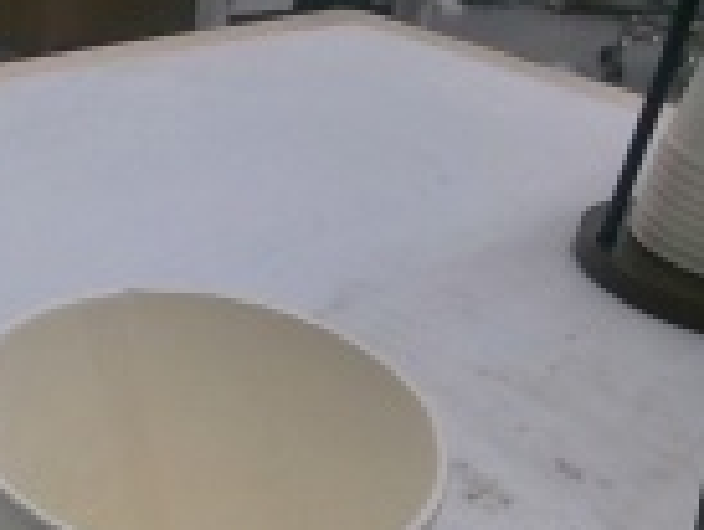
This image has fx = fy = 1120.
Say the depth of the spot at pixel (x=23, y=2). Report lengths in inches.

about 105.1 inches

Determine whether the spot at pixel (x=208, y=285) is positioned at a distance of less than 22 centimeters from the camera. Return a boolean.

false

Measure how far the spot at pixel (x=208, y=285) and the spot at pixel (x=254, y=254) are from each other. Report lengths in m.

about 0.034 meters

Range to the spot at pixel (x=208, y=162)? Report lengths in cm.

about 48.8 centimeters

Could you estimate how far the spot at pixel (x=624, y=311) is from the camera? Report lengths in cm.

about 42.3 centimeters

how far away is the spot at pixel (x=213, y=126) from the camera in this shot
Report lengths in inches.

about 20.9 inches

